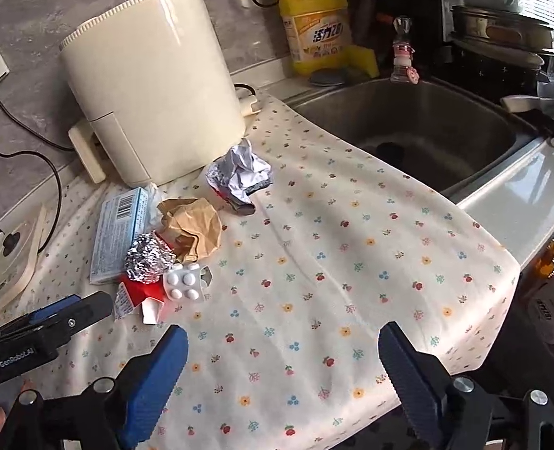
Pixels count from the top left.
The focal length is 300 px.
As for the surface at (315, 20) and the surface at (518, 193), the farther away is the surface at (315, 20).
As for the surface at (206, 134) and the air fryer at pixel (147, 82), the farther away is the surface at (206, 134).
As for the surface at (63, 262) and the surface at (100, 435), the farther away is the surface at (63, 262).
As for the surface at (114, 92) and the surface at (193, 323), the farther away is the surface at (114, 92).
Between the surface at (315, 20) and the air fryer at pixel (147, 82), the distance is 37.1 centimetres.
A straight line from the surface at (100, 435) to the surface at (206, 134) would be 36.2 centimetres long.
